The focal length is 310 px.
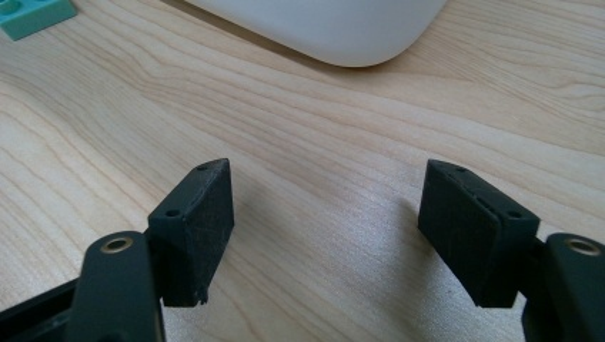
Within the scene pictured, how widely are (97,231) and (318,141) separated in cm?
8.4

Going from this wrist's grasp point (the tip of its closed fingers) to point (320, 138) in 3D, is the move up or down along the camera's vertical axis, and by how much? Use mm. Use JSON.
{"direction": "up", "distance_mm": 19}

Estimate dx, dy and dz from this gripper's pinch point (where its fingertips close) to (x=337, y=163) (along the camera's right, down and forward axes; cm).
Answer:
(0.4, -0.9, 0.4)

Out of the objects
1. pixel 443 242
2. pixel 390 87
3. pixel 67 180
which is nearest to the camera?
pixel 443 242

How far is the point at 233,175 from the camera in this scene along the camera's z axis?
0.369 ft

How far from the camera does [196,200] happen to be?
0.064 meters

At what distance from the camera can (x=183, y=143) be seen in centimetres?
12.1

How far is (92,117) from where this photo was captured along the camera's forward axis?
4.98 inches

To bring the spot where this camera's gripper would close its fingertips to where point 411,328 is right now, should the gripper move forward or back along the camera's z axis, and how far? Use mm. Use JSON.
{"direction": "back", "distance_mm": 22}

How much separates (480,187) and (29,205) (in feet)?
0.469

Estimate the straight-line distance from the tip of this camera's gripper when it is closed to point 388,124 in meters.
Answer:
0.039

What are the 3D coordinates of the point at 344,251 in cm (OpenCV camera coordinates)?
(1.4, 2.6, 10.1)

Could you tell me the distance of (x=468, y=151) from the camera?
0.119m

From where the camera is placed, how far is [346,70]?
13.9cm

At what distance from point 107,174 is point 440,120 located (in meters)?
0.131

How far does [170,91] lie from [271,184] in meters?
0.064

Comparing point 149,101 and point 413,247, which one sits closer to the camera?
point 413,247

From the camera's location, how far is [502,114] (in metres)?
0.128

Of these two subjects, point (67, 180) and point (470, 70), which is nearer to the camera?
point (67, 180)

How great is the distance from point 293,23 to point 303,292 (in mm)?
99

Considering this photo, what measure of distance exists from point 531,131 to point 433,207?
7.2cm

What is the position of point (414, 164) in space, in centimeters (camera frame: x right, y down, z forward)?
(4.2, -0.2, 11.6)

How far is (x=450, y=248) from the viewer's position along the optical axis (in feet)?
0.260

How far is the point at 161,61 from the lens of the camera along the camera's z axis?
14.2cm

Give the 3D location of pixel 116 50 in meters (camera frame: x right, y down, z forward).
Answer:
(-0.088, -0.057, 0.145)

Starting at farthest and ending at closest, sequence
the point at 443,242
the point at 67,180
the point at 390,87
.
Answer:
the point at 390,87
the point at 67,180
the point at 443,242

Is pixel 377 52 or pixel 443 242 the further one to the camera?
pixel 377 52
